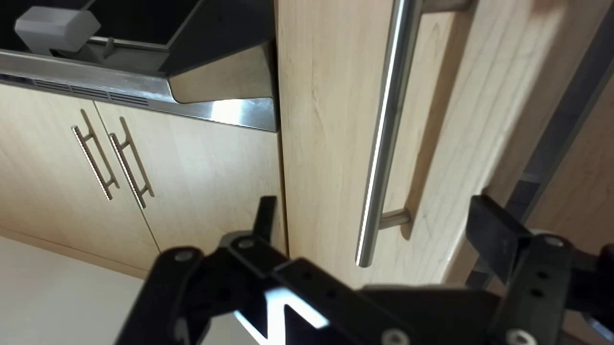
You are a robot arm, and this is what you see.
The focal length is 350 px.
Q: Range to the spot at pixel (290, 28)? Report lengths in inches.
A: approx. 17.7 in
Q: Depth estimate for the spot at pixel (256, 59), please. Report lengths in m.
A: approx. 0.494 m
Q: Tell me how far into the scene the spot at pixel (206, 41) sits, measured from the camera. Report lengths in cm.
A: approx. 69.0 cm
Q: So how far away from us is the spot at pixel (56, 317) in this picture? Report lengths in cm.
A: approx. 102.2 cm
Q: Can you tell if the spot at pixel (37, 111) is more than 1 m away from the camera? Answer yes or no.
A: no
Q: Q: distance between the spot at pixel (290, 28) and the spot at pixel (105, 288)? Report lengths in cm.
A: approx. 102.3 cm
